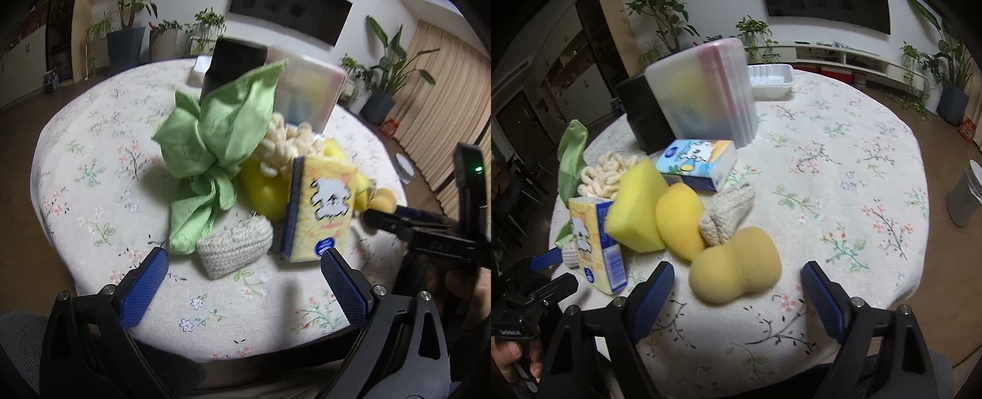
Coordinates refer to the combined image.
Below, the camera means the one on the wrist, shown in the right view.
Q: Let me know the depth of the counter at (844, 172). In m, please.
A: 0.16 metres
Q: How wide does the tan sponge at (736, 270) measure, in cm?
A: 3 centimetres
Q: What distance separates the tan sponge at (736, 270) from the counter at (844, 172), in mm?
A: 143 millimetres
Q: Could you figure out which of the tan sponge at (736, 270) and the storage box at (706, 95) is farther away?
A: The storage box
